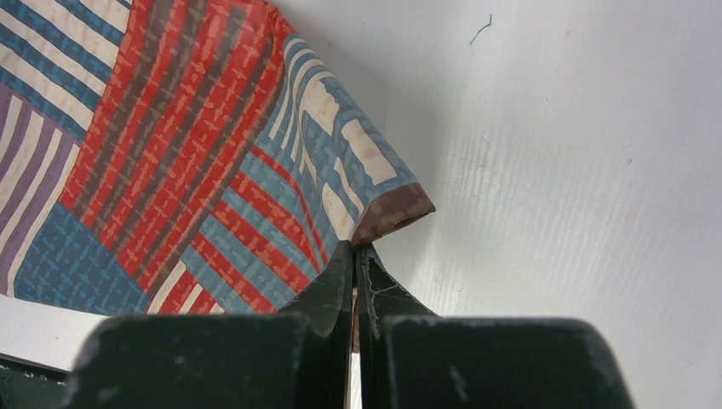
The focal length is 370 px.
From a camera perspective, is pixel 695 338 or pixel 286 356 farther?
pixel 695 338

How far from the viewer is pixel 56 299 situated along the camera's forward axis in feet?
0.931

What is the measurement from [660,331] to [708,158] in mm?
105

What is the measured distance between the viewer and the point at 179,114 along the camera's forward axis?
22.5 centimetres

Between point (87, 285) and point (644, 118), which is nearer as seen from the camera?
point (644, 118)

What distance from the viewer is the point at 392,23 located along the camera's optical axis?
198 millimetres

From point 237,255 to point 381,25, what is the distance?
0.533 ft

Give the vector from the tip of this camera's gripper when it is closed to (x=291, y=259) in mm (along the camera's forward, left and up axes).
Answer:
(79, 40, -16)

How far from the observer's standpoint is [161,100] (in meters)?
0.225

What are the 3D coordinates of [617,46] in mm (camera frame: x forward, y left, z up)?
(184, -130, 80)

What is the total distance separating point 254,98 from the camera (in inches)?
8.40

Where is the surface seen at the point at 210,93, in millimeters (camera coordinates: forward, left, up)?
(218, 88, 67)

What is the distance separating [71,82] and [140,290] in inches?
5.77

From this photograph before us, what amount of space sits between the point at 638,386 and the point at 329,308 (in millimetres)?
258

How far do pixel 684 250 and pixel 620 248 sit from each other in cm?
3.3

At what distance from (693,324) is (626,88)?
0.482 ft

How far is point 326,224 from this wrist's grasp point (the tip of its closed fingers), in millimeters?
21

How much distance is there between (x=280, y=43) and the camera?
203 mm

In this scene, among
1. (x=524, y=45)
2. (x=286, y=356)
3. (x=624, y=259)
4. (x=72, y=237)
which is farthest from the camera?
(x=72, y=237)

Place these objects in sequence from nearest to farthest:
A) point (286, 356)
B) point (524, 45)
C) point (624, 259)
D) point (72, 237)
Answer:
point (286, 356)
point (524, 45)
point (624, 259)
point (72, 237)

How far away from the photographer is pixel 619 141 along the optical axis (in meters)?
0.196

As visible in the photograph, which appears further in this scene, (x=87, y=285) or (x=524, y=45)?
(x=87, y=285)

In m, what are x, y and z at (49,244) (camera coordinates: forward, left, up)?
(0.269, 0.229, -0.028)

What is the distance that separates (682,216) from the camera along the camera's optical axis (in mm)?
201

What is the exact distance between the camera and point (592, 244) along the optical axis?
0.213 meters

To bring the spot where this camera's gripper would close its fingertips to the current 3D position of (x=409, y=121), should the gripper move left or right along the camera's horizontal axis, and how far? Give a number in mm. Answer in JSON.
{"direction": "right", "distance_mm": 31}

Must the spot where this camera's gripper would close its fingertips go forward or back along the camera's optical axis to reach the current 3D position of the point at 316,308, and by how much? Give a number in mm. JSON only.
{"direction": "back", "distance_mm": 69}
